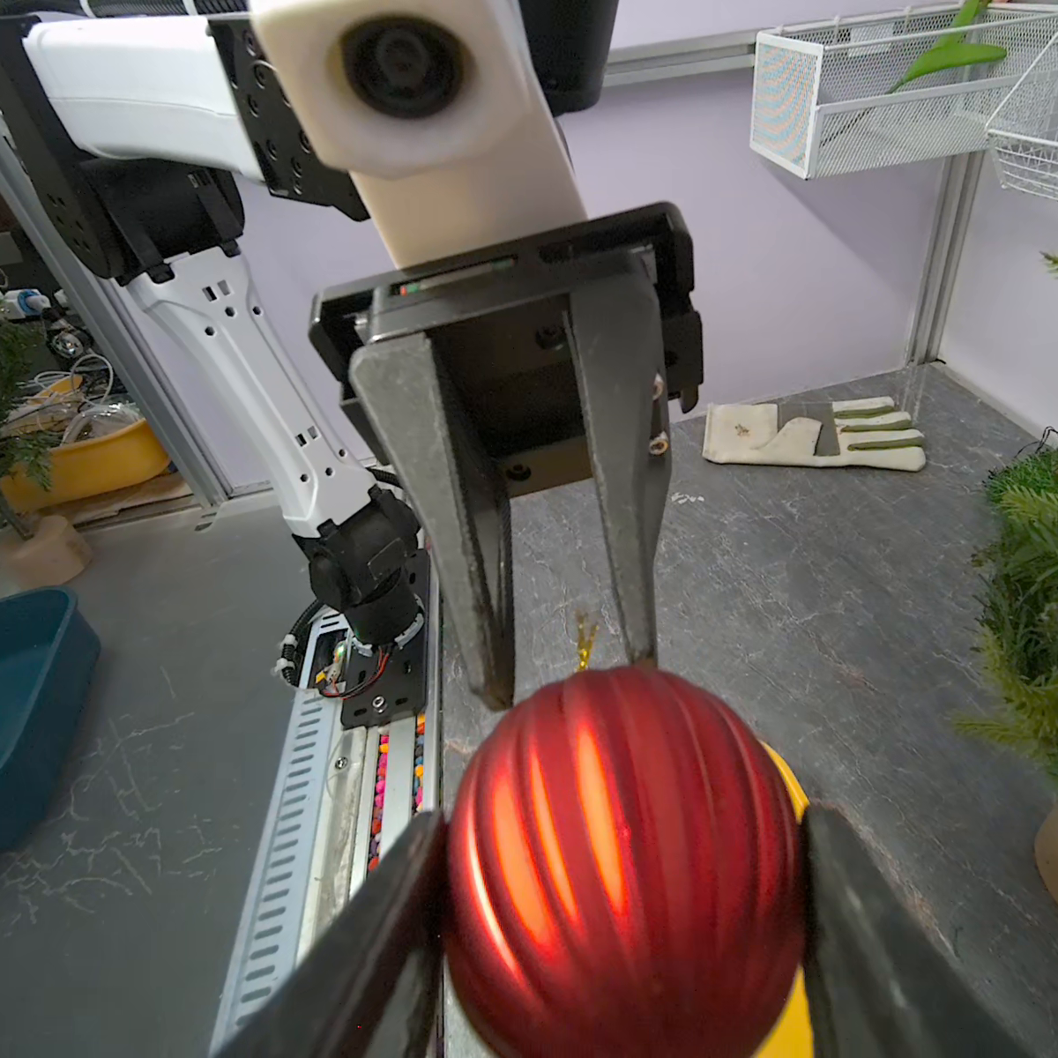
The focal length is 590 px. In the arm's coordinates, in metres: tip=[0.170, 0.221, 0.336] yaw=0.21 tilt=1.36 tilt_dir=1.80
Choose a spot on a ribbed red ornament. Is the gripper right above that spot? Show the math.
Ribbed red ornament: pixel (623, 862)
Going straight down, the gripper lands at: (616, 853)
Offset right in the picture ≈ 0.004 m
Offset up in the picture ≈ -0.012 m
Picture right, in the arm's axes = (cos(yaw), sin(yaw)) = (cos(0.21), sin(0.21)) = (0.978, 0.208)
Picture up, in the arm's axes = (-sin(yaw), cos(yaw)) = (-0.208, 0.978)
Move = offset right * picture right + offset up * picture up = 0.004 * (0.978, 0.208) + (-0.012) * (-0.208, 0.978) = (0.006, -0.011) m
New position = tip + move = (0.170, 0.221) + (0.006, -0.011) = (0.176, 0.210) m
Length of the move = sqrt(0.006^2 + (-0.011)^2) = 0.013 m
Lined up (within 0.02 m)? 0.013 < 0.02, so yes
